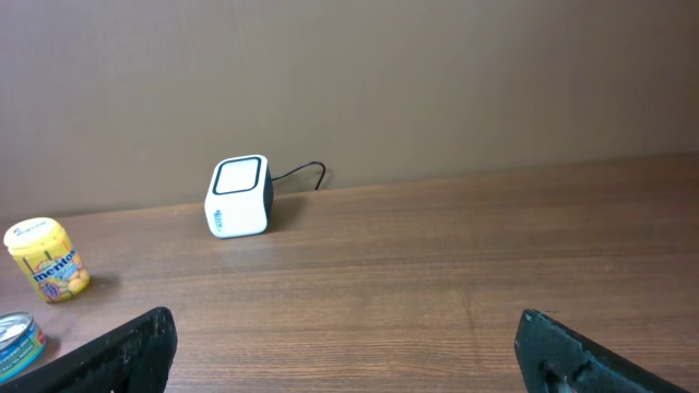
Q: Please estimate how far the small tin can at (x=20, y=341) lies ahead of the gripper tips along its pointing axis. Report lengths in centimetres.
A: Still 18.3 cm.
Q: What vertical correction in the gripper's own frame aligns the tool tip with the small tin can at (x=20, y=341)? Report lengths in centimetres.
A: Move 20.5 cm down.
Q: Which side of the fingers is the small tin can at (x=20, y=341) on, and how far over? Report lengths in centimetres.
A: 32.4 cm left.
